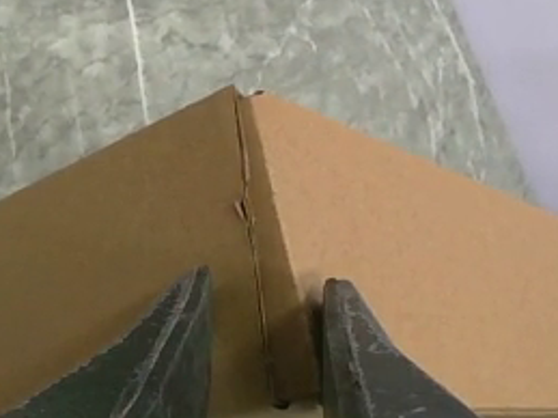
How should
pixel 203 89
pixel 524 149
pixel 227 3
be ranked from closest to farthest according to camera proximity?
pixel 203 89
pixel 227 3
pixel 524 149

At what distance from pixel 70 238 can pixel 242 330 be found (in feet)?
0.175

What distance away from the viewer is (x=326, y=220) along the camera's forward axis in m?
0.164

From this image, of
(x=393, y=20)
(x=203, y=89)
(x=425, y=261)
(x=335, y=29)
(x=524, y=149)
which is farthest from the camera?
(x=524, y=149)

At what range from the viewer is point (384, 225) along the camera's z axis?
0.594 ft

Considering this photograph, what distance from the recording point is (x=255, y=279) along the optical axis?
15.0 centimetres

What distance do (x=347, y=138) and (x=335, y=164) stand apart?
1.1 centimetres

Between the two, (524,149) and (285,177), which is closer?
(285,177)

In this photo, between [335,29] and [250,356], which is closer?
[250,356]

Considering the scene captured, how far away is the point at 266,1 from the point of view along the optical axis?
0.514 m

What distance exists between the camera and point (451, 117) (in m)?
0.675

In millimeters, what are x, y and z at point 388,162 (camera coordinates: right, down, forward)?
(25, -11, 194)

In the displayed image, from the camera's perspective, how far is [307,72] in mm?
526

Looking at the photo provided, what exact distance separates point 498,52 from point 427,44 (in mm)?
118

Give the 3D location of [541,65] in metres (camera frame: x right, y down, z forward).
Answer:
(0.240, -0.131, 0.762)

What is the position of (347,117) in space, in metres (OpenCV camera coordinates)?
(0.045, -0.060, 0.546)

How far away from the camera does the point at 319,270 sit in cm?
15.5

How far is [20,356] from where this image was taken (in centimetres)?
18.2

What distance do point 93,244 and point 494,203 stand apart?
114mm

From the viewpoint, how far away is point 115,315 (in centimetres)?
16.7

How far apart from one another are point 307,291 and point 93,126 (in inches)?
9.78

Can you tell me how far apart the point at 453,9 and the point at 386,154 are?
593 millimetres

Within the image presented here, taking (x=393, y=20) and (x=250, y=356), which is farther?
(x=393, y=20)
